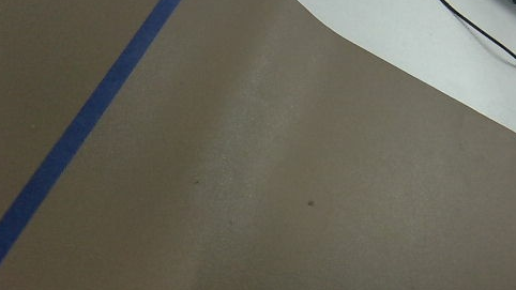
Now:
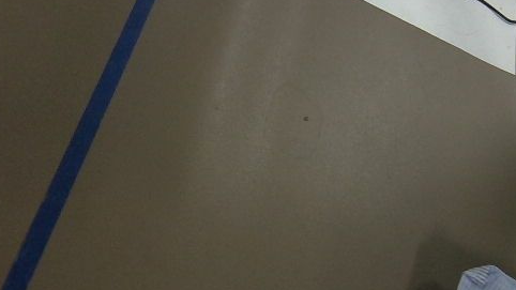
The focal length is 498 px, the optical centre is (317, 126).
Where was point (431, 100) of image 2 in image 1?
[474, 191]
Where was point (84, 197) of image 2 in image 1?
[6, 284]
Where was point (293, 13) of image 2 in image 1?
[311, 76]
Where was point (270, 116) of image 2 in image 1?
[265, 196]
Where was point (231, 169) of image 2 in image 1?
[205, 262]
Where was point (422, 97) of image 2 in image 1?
[462, 187]
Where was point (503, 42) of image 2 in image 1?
out of view
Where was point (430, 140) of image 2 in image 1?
[470, 243]
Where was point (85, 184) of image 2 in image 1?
[11, 267]
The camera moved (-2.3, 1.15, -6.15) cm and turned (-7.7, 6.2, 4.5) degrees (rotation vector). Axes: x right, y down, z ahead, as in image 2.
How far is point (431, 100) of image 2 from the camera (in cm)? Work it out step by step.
Match in image 1: (474, 191)
Lens distortion: small
Corrected for the turn = (474, 191) rotated by (7.7, -6.2, -4.5) degrees = (417, 113)
Parallax in x = 417 − 431 = -14 px
Pixels from centre = 417 − 317 = 100 px
Depth = (focal length × move right − pixels from centre × move ahead) ÷ parallax = (498 × (-2.3) − 100 × (-6.15)) ÷ (-14) = (-1145.4 − (-615)) ÷ (-14) = -530.4 ÷ (-14) = 37.9 cm
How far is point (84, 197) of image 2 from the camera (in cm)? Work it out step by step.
Match in image 1: (6, 284)
Lens distortion: small
Corrected for the turn = (6, 284) rotated by (7.7, -6.2, -4.5) degrees = (-49, 248)
Parallax in x = -49 − 84 = -133 px
Pixels from centre = -49 − 317 = -366 px
Depth = (focal length × move right − pixels from centre × move ahead) ÷ parallax = (498 × (-2.3) − (-366) × (-6.15)) ÷ (-133) = (-1145.4 − 2250.9) ÷ (-133) = -3396.3 ÷ (-133) = 25.5 cm
